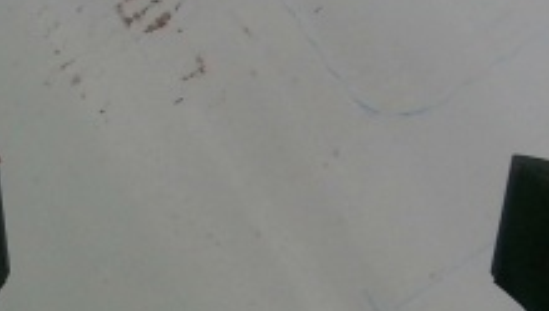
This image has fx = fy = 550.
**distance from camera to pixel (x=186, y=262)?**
27.8 centimetres

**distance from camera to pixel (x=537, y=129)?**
29.5 centimetres

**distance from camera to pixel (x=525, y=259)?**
9.7 centimetres

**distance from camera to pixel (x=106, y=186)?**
27.9 centimetres

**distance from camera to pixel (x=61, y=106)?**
28.0 centimetres

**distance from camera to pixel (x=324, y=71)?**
29.1 centimetres

